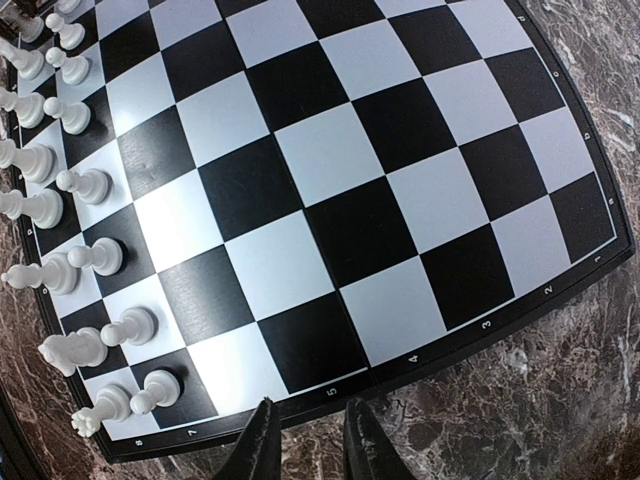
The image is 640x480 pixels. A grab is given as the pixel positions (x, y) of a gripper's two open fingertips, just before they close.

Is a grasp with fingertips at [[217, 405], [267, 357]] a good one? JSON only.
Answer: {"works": false, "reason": "misses"}

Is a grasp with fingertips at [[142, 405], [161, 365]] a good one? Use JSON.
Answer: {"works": true}

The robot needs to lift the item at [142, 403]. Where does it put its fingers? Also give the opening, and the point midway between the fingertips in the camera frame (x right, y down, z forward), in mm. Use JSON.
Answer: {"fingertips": [[119, 363], [201, 412]], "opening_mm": 40, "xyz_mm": [-61, 59, 120]}

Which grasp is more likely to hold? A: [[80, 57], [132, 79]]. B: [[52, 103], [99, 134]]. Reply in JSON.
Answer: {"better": "B", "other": "misses"}

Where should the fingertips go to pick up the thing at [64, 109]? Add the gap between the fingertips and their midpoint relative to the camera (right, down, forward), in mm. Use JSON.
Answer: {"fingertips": [[56, 155], [94, 77]], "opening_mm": 40, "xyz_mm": [-110, -58, 126]}

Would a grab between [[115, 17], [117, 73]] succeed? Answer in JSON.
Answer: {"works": false, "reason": "misses"}

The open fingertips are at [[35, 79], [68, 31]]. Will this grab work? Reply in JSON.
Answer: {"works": false, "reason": "misses"}

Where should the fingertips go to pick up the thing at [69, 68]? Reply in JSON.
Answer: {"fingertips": [[53, 96], [96, 41]]}

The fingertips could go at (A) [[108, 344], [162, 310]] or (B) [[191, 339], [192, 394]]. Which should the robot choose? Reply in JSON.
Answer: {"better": "A", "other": "misses"}

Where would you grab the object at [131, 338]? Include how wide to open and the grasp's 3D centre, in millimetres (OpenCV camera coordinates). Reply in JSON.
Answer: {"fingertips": [[109, 307], [158, 349]], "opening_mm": 28, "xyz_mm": [-71, 35, 121]}

